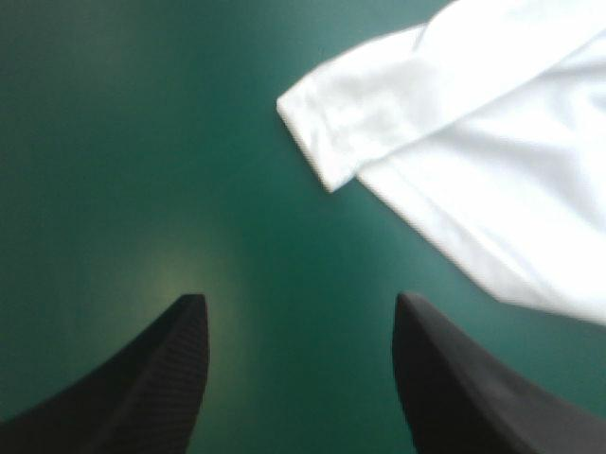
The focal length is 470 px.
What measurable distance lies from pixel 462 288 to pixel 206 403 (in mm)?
163

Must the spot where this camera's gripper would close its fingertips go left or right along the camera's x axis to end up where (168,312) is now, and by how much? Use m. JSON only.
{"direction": "left", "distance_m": 0.031}

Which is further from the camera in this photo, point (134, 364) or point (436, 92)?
point (436, 92)

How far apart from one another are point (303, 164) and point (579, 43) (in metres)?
0.161

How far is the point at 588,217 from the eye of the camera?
25.7 cm

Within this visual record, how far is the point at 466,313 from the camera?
26.5 centimetres

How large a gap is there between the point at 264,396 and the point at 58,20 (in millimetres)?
257

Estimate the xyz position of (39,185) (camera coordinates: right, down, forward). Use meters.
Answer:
(-0.158, -0.011, 0.288)

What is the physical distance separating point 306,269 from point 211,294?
5.9 cm

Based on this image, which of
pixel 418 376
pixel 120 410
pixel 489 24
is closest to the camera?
pixel 120 410

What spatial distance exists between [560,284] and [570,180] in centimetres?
5.7

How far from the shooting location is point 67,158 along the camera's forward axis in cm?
28.6

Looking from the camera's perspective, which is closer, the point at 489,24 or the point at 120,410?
the point at 120,410

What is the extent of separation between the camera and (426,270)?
0.872 ft

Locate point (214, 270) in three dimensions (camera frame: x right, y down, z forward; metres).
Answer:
(-0.050, 0.040, 0.278)

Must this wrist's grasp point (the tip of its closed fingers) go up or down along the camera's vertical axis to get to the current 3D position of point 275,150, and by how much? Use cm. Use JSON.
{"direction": "up", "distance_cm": 6.3}

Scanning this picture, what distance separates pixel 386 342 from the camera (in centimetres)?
26.9

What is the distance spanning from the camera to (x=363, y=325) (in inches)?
10.62

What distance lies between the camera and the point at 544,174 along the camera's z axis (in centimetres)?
25.8

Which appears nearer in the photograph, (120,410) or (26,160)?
(120,410)

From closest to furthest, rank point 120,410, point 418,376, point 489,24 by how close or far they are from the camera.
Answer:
point 120,410 < point 418,376 < point 489,24

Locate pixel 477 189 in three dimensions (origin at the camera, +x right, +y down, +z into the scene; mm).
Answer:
(100, -8, 262)

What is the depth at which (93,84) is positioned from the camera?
0.283 m

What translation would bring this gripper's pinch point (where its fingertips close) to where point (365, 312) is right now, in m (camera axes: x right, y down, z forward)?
(0.037, 0.031, 0.149)

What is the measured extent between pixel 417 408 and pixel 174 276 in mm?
206

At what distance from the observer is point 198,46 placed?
277 mm

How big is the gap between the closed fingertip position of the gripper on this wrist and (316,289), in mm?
154
